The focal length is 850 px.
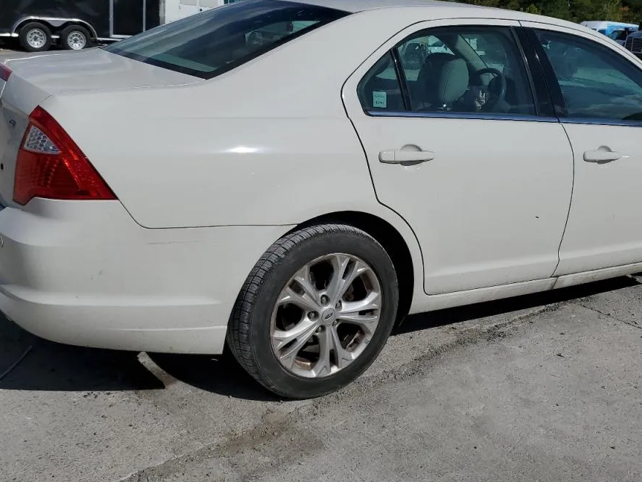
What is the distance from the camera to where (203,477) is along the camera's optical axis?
9.88 ft

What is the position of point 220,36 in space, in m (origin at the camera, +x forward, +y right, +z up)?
(3.83, -0.46, 0.93)

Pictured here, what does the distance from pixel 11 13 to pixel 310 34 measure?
718 inches

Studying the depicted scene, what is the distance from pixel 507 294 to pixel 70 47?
18468 mm

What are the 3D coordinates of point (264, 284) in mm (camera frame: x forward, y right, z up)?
(3234, -215, -166)

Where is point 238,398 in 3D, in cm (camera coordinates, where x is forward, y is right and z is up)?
(358, -34, -65)

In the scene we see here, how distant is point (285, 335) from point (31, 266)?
3.25ft

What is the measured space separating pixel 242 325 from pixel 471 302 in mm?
1251

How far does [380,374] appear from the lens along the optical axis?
3.89 metres

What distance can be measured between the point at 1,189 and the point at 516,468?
220 centimetres

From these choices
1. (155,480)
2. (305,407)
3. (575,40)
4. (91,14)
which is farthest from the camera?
(91,14)

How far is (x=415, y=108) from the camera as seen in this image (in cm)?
363

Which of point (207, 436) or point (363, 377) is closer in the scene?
point (207, 436)

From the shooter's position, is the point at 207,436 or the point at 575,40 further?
the point at 575,40

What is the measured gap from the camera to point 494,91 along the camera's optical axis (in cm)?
394

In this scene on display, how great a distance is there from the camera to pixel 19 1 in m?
19.7

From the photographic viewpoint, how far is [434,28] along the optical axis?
150 inches

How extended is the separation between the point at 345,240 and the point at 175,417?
3.17 ft

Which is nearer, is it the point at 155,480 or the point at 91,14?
the point at 155,480

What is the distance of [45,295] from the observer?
3.03 m

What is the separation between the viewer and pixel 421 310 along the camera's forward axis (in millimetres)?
3869

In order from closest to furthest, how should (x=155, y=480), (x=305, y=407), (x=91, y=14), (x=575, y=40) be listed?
(x=155, y=480), (x=305, y=407), (x=575, y=40), (x=91, y=14)

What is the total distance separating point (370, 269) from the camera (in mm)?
3517
